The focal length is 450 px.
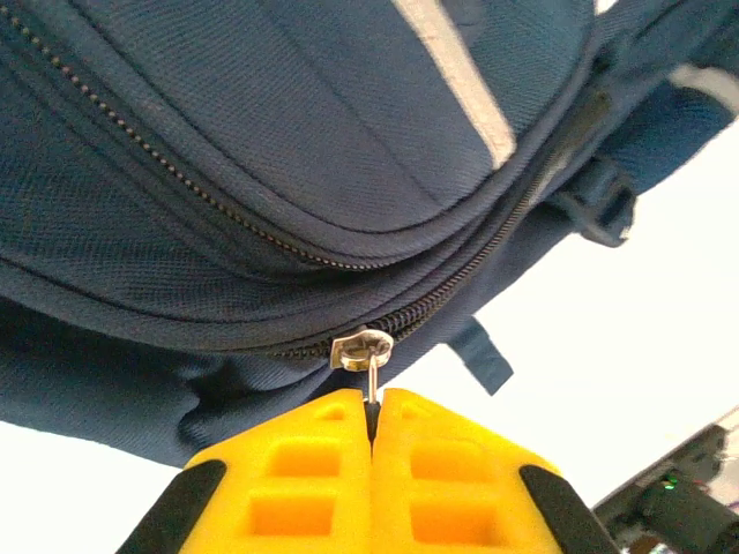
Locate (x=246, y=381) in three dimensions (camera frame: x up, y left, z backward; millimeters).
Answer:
(-32, 37, -137)

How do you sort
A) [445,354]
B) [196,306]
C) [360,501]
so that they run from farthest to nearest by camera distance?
[445,354], [196,306], [360,501]

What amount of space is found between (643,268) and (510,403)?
13.9 centimetres

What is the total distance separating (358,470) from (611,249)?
29.5cm

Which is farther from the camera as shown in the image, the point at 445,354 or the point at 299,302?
the point at 445,354

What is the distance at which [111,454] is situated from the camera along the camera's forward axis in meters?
0.200

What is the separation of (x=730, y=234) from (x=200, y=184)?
424mm

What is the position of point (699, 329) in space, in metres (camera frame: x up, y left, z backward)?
(-0.046, -0.288, -0.385)

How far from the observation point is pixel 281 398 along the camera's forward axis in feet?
0.465

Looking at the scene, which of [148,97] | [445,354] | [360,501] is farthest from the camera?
[445,354]

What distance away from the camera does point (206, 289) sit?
10.7 cm

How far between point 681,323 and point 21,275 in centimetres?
43.5

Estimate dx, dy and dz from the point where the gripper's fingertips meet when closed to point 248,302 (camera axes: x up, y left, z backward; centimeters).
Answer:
(2.3, 3.0, -1.6)

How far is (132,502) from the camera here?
0.212 meters

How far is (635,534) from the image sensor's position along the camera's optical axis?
1.430 ft

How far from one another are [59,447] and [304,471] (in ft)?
0.559

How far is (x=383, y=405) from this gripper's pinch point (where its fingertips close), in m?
0.014

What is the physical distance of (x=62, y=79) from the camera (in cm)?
7.6

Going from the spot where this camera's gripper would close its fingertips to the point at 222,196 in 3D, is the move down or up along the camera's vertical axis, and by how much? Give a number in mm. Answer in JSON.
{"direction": "up", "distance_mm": 46}

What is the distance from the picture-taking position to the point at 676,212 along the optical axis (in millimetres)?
320

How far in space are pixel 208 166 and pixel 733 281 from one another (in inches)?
18.06

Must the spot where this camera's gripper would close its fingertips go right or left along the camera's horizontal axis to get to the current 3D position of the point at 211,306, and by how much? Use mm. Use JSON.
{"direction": "left", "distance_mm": 38}

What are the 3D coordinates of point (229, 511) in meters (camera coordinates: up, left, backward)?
(-0.029, 0.017, -0.054)

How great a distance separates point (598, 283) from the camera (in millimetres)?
307

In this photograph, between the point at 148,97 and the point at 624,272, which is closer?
the point at 148,97

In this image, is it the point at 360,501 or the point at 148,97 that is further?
the point at 148,97

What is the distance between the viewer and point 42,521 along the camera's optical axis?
19.6 centimetres
